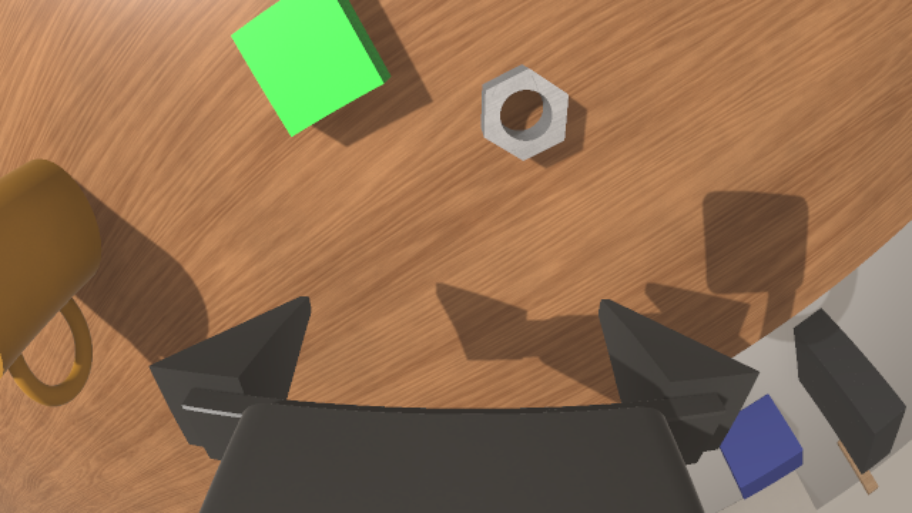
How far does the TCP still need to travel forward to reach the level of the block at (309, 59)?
About 1.1 in.
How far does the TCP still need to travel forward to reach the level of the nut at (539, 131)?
About 1.5 in.
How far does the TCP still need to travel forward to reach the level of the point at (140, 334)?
About 1.9 in.
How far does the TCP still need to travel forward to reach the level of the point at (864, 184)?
About 2.1 in.
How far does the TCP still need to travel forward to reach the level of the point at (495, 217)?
About 1.9 in.
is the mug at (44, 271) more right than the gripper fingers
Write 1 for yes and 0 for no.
0
